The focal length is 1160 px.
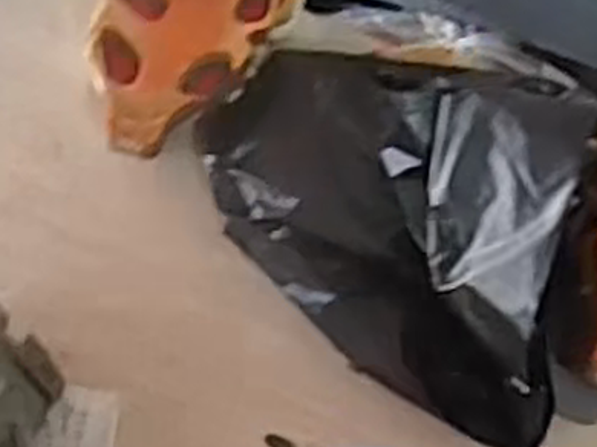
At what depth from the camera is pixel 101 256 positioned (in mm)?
726

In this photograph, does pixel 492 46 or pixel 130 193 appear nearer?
pixel 130 193

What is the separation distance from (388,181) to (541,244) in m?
0.105

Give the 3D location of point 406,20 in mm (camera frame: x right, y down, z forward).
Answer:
(134, -253, 1470)

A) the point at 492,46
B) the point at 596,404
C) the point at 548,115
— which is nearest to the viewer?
the point at 548,115

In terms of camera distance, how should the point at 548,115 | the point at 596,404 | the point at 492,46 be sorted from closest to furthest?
the point at 548,115, the point at 596,404, the point at 492,46

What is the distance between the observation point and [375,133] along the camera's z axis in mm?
708

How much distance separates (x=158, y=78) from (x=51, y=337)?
0.171m

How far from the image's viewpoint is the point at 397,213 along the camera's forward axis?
2.264ft

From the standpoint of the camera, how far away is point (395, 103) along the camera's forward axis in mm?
681

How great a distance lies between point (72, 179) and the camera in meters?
0.740

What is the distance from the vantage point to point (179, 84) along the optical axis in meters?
0.703

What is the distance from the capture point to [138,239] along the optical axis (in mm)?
729

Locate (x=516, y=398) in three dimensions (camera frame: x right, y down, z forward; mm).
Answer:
(127, 103, 678)

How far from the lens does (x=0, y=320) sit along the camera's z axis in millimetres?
691

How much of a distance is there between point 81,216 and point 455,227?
0.238 meters

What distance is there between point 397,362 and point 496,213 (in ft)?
0.369

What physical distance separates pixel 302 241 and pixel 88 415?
168 mm

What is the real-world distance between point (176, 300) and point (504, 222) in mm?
208

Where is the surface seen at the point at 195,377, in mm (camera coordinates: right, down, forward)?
(-63, 94, 702)

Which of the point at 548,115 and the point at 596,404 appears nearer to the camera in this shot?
the point at 548,115

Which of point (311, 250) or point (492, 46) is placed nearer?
point (311, 250)

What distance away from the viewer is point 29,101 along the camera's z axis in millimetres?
759
